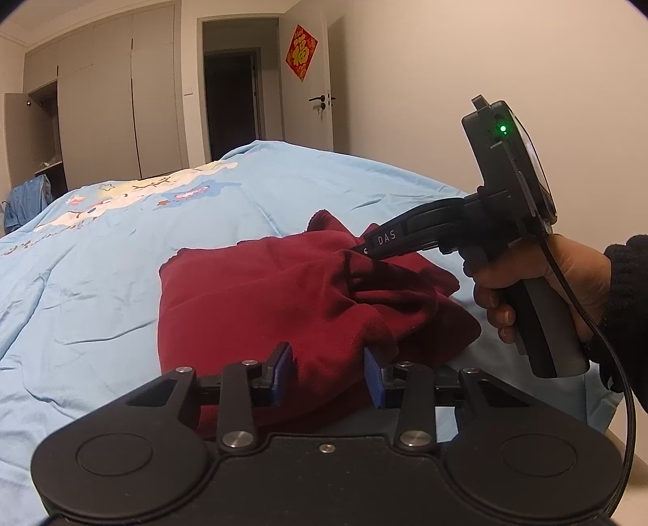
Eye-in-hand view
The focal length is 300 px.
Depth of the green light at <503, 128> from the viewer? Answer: Roughly 13.2 centimeters.
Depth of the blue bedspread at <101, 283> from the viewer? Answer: Roughly 34.9 centimeters.
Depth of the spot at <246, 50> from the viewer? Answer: Roughly 312.5 centimeters.
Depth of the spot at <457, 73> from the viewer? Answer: Roughly 130.2 centimeters.
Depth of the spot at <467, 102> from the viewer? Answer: Roughly 133.6 centimeters.
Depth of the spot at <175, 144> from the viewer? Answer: Roughly 233.8 centimeters.
